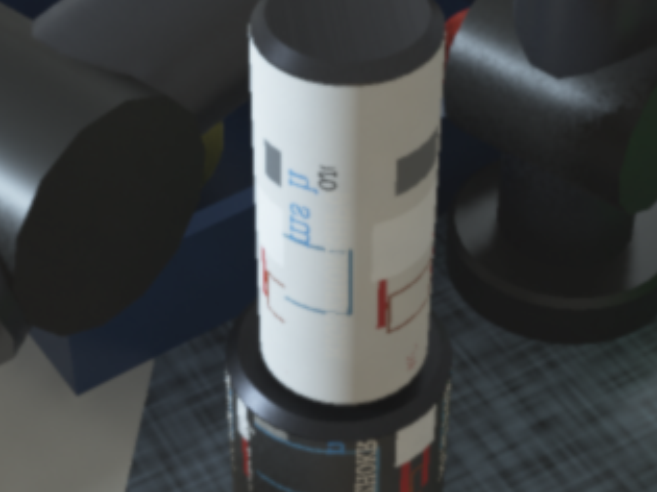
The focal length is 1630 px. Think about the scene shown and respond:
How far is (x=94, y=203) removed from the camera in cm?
57.4

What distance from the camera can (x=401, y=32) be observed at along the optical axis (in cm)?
42.9

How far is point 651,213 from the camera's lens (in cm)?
90.2

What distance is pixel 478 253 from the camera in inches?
34.59

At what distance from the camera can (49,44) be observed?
58.9 centimetres

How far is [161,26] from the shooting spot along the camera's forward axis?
1.936 feet

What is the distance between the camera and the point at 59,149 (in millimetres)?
548
